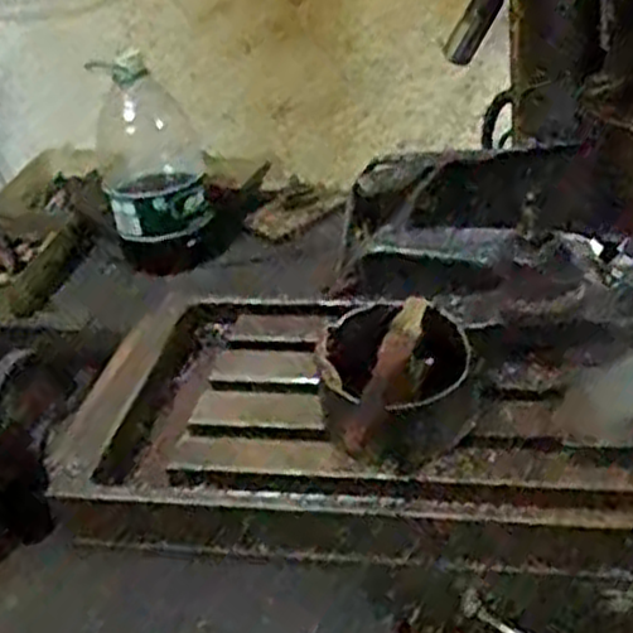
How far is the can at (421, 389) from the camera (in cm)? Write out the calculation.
Opposite edges: (410, 297), (410, 468)
Real span ≈ 11.6 cm
Apparent span = 468 - 297 = 171 px
Focal length ≈ 950 px
Depth = focal length × real span / apparent span = 950 × 11.6 / 171 = 64.4 cm
